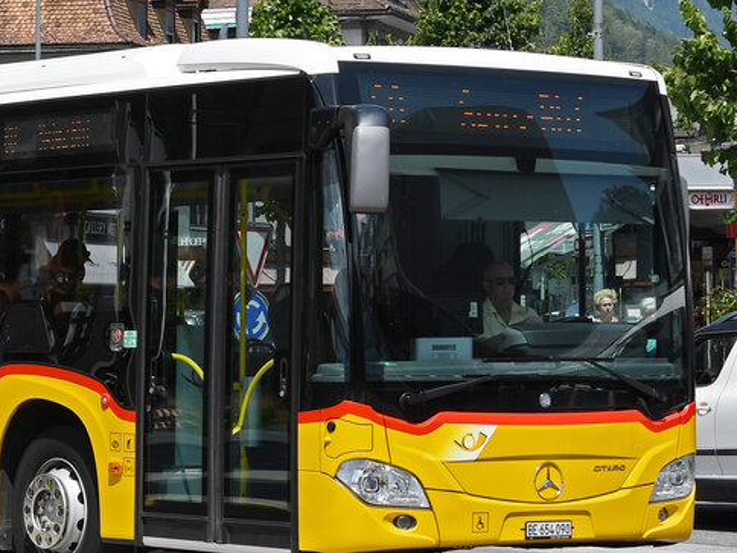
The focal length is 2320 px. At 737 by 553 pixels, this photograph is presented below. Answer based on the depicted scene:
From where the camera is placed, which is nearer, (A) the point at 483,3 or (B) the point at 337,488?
(B) the point at 337,488

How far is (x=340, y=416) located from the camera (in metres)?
12.3

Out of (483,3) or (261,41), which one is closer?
(261,41)

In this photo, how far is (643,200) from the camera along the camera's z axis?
13.4m

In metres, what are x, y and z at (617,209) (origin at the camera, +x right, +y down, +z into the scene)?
(1.40, -0.38, 13.28)

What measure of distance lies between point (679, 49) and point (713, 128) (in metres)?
1.47

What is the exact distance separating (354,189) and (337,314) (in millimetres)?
808

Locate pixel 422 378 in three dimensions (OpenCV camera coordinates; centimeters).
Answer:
(29, 54, 1243)

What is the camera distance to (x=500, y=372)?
497 inches

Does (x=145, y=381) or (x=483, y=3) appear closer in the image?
(x=145, y=381)

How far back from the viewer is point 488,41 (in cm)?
5736

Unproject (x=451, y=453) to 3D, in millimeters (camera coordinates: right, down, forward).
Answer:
(439, 941, 12448)

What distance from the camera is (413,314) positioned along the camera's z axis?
12.5m

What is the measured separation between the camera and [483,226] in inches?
502

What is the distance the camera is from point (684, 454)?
13389mm

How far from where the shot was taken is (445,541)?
40.7 feet

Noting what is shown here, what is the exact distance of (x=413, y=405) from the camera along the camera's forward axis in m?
12.4

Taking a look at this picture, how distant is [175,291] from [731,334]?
722 centimetres

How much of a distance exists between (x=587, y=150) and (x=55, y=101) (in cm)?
325

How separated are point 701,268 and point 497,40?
7.40 meters

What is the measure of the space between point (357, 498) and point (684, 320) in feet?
7.78
